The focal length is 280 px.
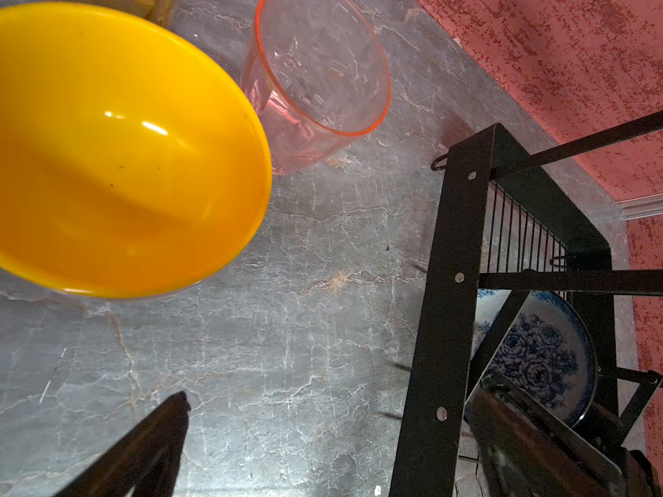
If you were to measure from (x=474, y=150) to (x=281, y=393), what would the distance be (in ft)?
0.866

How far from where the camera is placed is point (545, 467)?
0.211ft

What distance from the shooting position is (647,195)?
652 mm

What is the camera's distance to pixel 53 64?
0.115 meters

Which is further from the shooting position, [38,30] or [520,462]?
[38,30]

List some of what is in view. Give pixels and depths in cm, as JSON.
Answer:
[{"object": "yellow bowl", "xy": [93, 159], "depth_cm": 14.5}]

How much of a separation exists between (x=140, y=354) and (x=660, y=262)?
3.155 feet

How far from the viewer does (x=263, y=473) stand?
0.632ft

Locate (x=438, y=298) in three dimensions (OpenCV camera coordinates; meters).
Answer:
(0.089, 0.039, 0.240)

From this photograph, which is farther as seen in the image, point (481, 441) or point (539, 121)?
point (539, 121)

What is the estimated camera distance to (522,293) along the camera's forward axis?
199 millimetres

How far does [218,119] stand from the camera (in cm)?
14.6

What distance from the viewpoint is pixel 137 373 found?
0.165 metres

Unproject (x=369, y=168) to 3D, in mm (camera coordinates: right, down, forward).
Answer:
(36, -73, 277)

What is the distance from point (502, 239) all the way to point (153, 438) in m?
0.413

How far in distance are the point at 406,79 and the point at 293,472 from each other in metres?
0.368

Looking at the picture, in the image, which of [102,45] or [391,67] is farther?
[391,67]

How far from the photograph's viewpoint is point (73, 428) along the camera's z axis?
0.486ft
